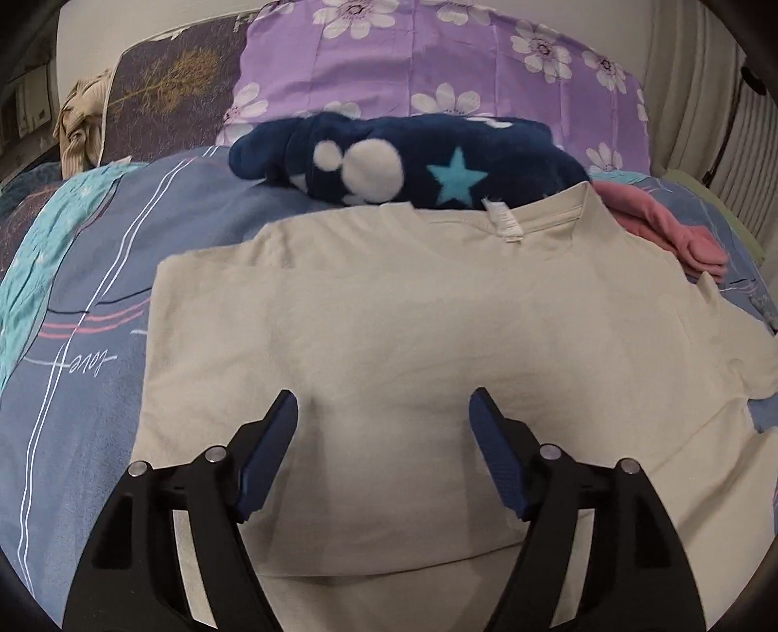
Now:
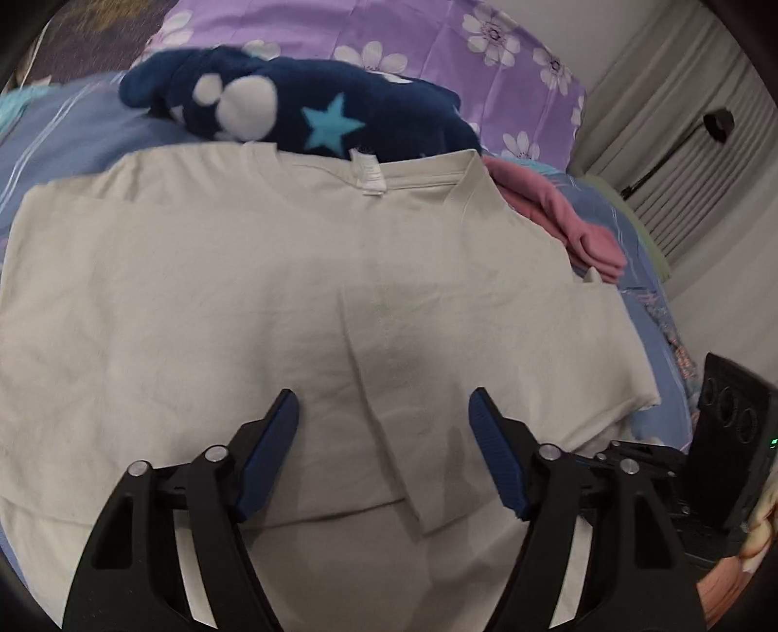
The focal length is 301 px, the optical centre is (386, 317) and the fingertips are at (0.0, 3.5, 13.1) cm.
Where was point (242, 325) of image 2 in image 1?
[444, 374]
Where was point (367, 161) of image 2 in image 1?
[500, 209]
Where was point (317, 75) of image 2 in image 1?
[427, 130]
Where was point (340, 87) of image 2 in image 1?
[454, 140]
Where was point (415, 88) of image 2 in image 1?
[517, 129]
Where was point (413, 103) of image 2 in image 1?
[523, 145]
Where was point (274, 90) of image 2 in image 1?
[395, 151]
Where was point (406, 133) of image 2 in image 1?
[526, 177]
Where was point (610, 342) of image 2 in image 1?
[732, 344]
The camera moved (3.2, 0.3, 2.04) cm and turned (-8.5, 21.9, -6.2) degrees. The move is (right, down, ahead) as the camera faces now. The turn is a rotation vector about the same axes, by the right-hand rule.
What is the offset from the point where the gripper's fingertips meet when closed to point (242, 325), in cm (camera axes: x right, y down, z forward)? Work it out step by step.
Same point in image 1: (444, 374)
Lens distortion: too large to triangulate
Depth ≈ 11.8 cm
Right of the camera ≈ -6.1 cm
Down from the camera ≈ 0.4 cm
From the fingertips = (right, down, depth) - fingertips = (-6.1, 0.4, 11.8) - (0.0, 3.5, 13.1) = (-6.1, -3.1, -1.3) cm
Is that point where the fingertips would close? no
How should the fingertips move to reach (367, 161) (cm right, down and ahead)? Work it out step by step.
Same point in image 1: (500, 209)
Lens distortion: too large to triangulate
Depth ≈ 21.5 cm
Right of the camera ≈ -1.5 cm
Down from the camera ≈ -12.3 cm
From the fingertips = (right, down, depth) - fingertips = (-1.5, -12.3, 21.5) - (0.0, 3.5, 13.1) = (-1.5, -15.8, 8.4) cm
Is that point where the fingertips would close? no
